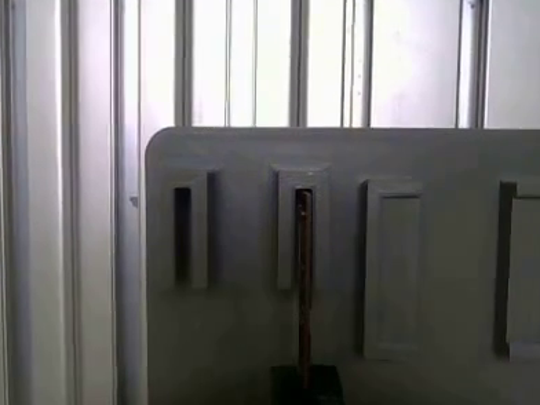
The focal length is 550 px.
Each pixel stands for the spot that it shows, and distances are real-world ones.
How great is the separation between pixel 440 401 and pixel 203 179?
11.1 cm

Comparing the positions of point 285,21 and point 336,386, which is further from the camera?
point 285,21

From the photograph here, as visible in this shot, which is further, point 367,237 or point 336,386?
point 367,237

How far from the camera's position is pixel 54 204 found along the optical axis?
189 millimetres

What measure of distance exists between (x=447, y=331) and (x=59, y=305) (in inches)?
5.31

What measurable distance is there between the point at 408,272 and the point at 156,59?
0.110 meters

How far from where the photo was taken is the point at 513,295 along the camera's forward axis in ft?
0.582

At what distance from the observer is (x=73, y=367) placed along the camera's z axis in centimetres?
19.2

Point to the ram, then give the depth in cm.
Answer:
(305,280), 16.8 cm

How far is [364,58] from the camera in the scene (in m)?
0.188

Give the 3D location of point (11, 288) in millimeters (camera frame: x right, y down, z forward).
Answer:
(-93, 31, 191)

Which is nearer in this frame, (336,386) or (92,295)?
(336,386)

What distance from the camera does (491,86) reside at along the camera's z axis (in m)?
0.188

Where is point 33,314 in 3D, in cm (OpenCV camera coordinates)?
(-8.4, 4.0, 19.1)

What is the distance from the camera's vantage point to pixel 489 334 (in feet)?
0.602

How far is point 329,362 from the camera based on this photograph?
183 mm

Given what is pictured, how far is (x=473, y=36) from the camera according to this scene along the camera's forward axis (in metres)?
0.189

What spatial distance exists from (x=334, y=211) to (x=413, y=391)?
6.8cm
